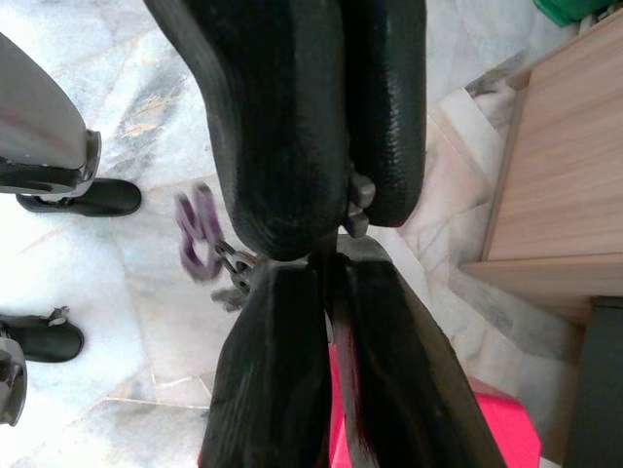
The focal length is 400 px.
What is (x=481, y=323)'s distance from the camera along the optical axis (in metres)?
0.940

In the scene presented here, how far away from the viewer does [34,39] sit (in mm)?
694

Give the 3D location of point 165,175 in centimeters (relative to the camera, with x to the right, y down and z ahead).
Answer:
(-26.9, -10.5, 73.3)

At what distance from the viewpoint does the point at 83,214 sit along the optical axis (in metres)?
0.661

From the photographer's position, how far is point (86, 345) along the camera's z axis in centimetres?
65.7

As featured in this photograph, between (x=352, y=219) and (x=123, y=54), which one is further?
(x=123, y=54)

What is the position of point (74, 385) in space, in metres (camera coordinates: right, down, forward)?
(-0.387, 0.253, 0.645)

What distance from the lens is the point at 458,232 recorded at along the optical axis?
947 millimetres

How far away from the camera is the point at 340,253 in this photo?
75mm

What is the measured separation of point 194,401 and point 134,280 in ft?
0.785

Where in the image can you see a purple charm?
(200, 234)

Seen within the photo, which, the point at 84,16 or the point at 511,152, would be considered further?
the point at 511,152

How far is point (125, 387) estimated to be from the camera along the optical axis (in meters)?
0.668

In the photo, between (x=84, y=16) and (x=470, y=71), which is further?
(x=470, y=71)

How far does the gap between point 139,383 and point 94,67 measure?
57.3 cm

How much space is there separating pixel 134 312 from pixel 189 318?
93 mm

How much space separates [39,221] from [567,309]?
3.625 feet

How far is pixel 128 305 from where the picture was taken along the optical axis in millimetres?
684
